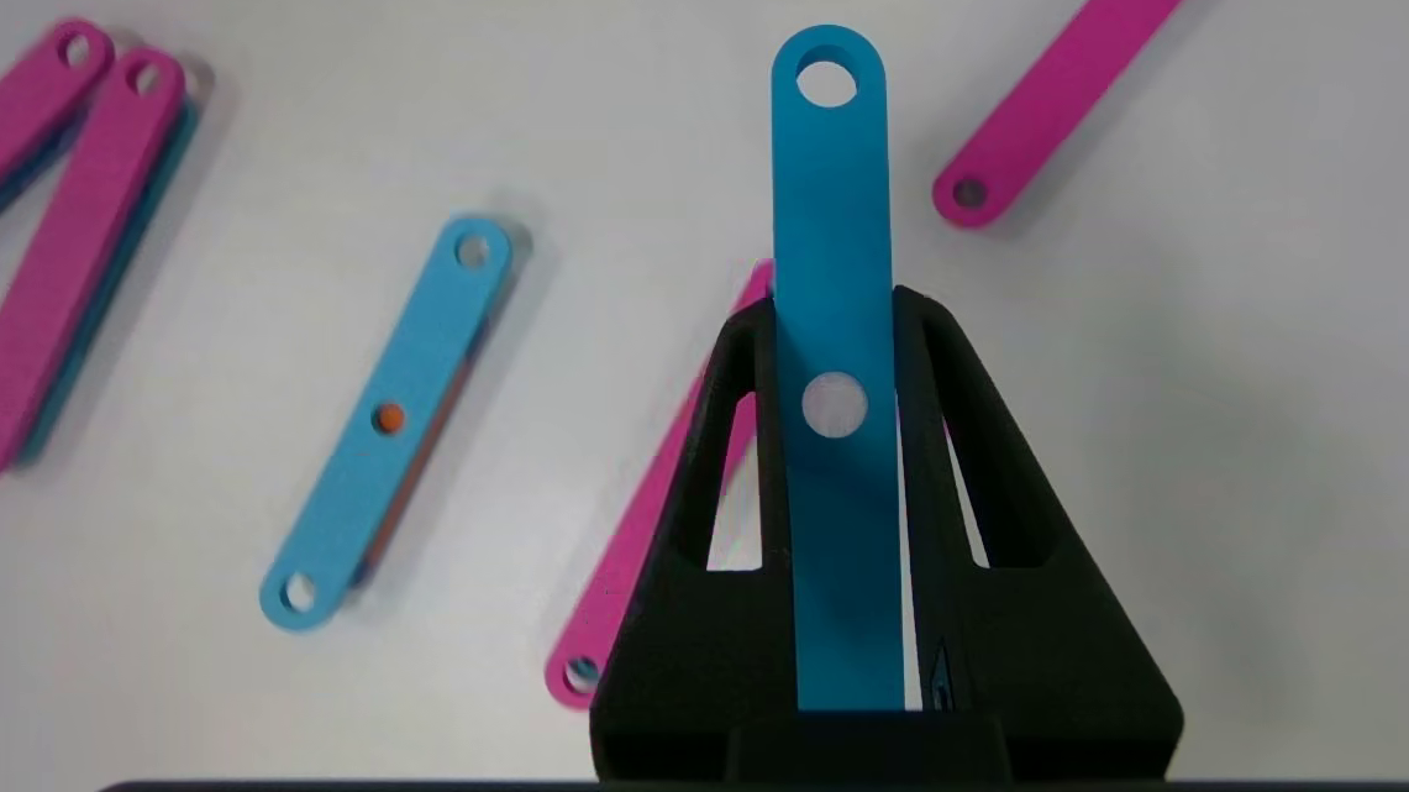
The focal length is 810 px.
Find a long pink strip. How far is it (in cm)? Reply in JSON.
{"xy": [115, 151], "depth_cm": 22.1}
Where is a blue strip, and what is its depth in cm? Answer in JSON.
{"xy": [439, 330], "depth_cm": 21.3}
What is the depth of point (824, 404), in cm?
12.6
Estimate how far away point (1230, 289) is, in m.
0.220
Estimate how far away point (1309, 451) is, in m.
0.215
